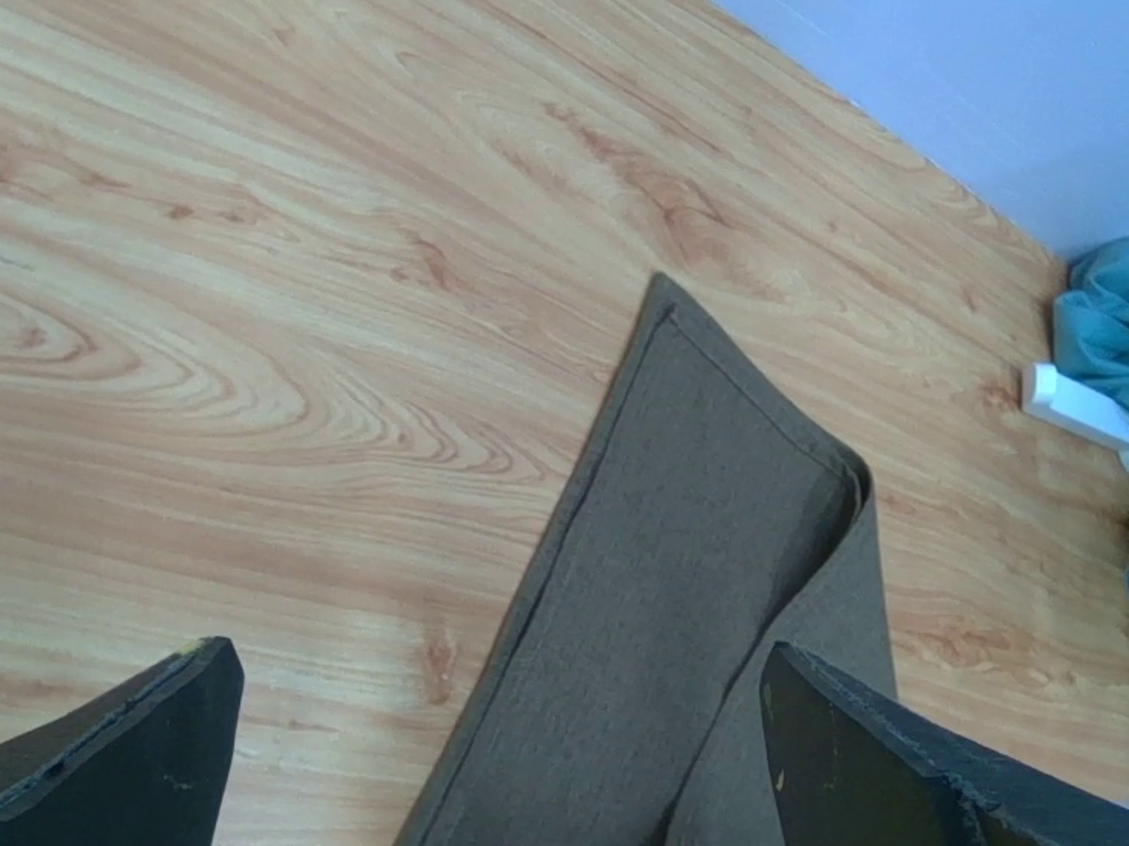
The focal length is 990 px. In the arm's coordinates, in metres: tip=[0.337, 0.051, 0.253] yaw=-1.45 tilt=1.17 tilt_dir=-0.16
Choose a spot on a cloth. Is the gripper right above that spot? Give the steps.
Cloth: at (588, 842)
Going straight down, the gripper lands at: (131, 714)
Offset right in the picture ≈ 0.207 m
Offset up in the picture ≈ -0.052 m
Picture right, in the arm's axes = (cos(yaw), sin(yaw)) = (cos(-1.45), sin(-1.45)) = (0.121, -0.993)
Picture up, in the arm's axes = (-sin(yaw), cos(yaw)) = (0.993, 0.121)
Move = offset right × picture right + offset up × picture up = 0.207 × (0.121, -0.993) + (-0.052) × (0.993, 0.121) = (-0.027, -0.212) m
Target = tip + move = (0.337, 0.051) + (-0.027, -0.212) = (0.310, -0.161) m
Length of the move = √((-0.027)² + (-0.212)²) = 0.214 m
Lined up (within 0.02 m)? 0.214 ≥ 0.02, so no
